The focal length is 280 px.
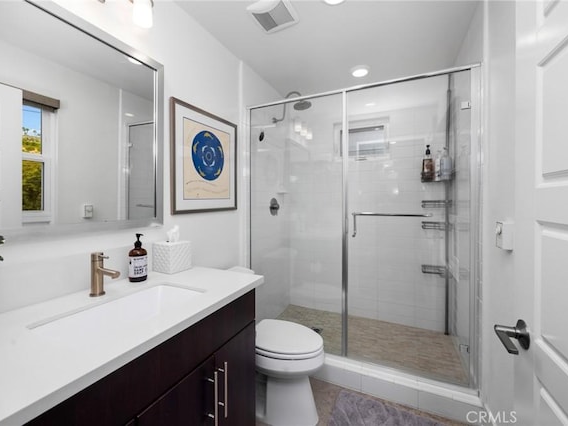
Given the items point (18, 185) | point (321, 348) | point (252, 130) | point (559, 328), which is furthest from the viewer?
point (252, 130)

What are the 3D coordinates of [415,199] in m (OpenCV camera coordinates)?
(1.07, -0.11, 2.29)

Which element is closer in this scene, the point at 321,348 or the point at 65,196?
the point at 65,196

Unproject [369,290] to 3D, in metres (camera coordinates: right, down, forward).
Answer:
(0.74, 0.67, 2.41)

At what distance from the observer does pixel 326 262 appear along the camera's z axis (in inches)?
96.0

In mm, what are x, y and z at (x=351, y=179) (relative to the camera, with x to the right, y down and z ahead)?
(561, -280, 2320)

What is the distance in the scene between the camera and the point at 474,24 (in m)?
1.68

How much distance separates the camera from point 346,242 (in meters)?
2.14

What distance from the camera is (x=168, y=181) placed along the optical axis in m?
1.53

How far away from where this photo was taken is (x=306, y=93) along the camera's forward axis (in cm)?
286

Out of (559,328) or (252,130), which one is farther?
(252,130)

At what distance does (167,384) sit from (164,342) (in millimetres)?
130

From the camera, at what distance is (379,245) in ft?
7.92

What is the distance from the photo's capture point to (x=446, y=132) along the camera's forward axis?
2.10m

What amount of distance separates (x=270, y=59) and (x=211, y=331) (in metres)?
2.04

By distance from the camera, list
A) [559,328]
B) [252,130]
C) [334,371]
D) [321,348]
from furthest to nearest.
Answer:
1. [252,130]
2. [334,371]
3. [321,348]
4. [559,328]

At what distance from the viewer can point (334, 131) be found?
2.28 m

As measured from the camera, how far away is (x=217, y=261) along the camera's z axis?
1955mm

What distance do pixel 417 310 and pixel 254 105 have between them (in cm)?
221

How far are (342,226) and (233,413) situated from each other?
1433 mm

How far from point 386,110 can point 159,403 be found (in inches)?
90.7

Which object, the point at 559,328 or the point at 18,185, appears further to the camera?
the point at 18,185

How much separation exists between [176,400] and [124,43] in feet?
4.85
